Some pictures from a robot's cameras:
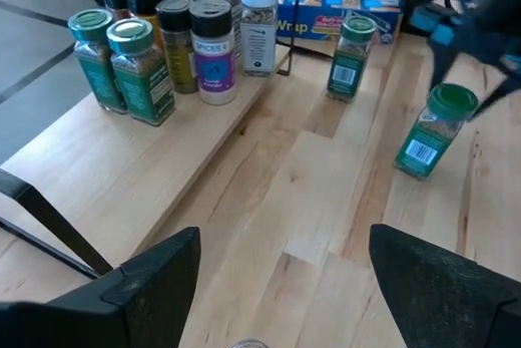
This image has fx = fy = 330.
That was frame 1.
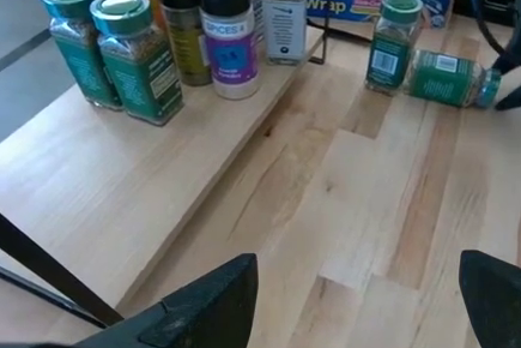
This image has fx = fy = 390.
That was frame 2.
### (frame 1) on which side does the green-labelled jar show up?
right

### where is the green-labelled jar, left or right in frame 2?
right

